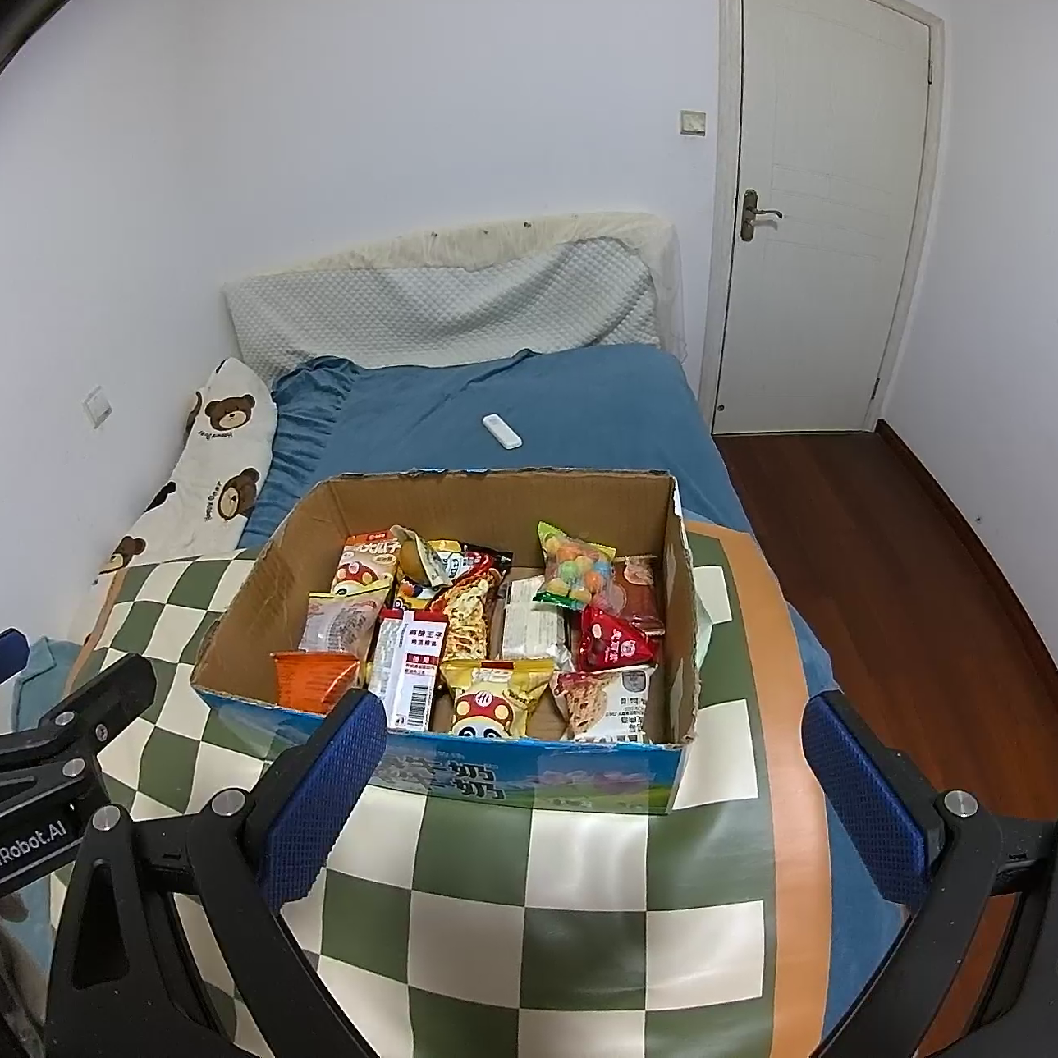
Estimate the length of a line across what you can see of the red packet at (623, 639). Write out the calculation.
True size ≈ 5.6 cm
Endpoints: (577, 639), (651, 639)
Size in the image = 651 − 577 = 74 px
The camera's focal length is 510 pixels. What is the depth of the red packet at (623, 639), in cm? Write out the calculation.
Depth = focal length × true size / size in the image = 510 × 5.6 / 74 = 38.6 cm
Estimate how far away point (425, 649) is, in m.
0.362
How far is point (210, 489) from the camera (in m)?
1.021
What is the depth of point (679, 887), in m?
0.265
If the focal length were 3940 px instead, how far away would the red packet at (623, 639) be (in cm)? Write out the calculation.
Depth = focal length × true size / size in the image = 3940 × 5.6 / 74 = 298.2 cm
